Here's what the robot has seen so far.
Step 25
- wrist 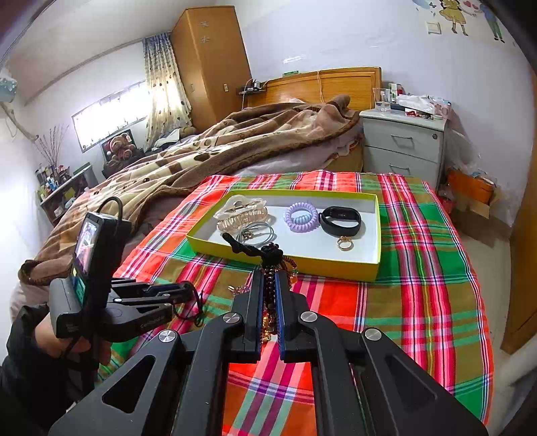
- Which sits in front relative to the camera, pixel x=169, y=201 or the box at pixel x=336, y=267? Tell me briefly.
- The box at pixel x=336, y=267.
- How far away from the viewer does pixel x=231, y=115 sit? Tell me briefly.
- Looks like 141.3 cm.
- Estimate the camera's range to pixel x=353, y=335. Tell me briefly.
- About 6.6 cm from the camera.
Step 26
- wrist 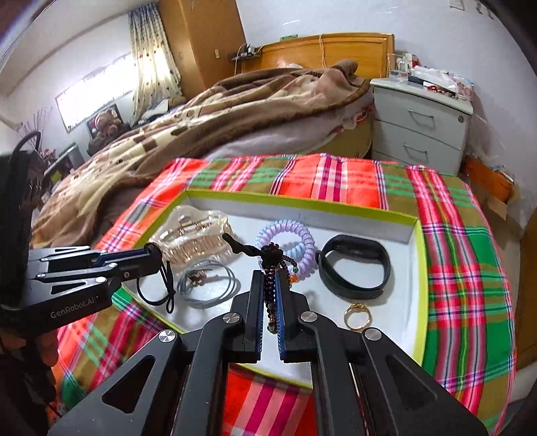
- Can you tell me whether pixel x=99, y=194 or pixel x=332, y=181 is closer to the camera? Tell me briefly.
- Going with pixel x=332, y=181.
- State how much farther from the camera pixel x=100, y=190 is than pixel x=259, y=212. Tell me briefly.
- Pixel x=100, y=190 is 30.5 cm farther back.
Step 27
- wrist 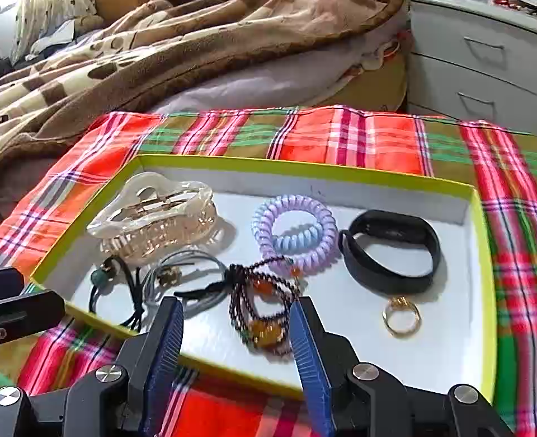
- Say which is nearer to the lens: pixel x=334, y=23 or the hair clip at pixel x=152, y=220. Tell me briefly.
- The hair clip at pixel x=152, y=220.
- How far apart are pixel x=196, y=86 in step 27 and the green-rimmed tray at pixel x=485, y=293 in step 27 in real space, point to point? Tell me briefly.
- My estimate is 51.2 cm.
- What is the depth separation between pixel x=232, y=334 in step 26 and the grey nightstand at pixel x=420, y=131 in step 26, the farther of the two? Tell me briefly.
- Roughly 45.9 cm.
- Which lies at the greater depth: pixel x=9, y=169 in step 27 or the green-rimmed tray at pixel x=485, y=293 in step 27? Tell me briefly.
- Pixel x=9, y=169 in step 27.
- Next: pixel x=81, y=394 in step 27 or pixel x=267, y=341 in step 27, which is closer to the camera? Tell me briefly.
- pixel x=81, y=394 in step 27
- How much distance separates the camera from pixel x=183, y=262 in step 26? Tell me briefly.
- It's about 19.4 cm away.
